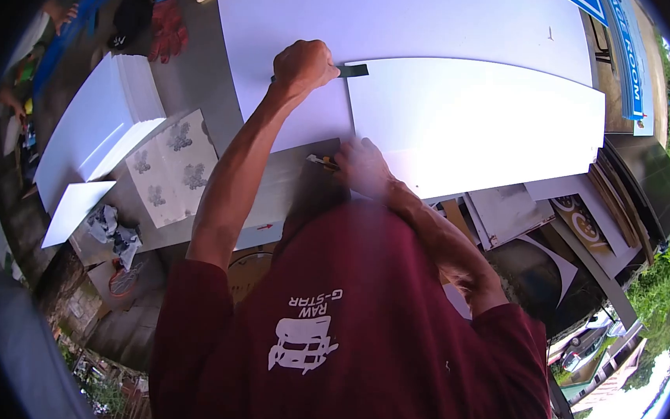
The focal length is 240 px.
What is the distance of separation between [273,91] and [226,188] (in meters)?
0.14

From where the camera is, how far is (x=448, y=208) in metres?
1.30

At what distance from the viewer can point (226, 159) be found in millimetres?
289

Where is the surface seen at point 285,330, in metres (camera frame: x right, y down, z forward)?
(-0.048, 0.115, 0.207)

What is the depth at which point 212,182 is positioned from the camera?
28.5 centimetres

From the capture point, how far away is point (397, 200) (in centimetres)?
41.1

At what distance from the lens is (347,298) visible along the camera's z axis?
220 millimetres

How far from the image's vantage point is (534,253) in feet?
3.21

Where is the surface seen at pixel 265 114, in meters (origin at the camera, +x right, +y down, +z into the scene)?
(-0.090, -0.122, 0.286)

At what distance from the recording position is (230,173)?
0.28m

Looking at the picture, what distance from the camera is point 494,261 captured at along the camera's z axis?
1047 mm

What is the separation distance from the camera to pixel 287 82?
284 millimetres

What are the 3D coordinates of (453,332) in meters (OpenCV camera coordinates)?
(0.123, 0.127, 0.204)

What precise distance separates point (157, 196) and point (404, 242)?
656mm

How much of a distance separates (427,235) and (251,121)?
0.32 meters

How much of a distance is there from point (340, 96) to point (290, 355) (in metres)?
0.45
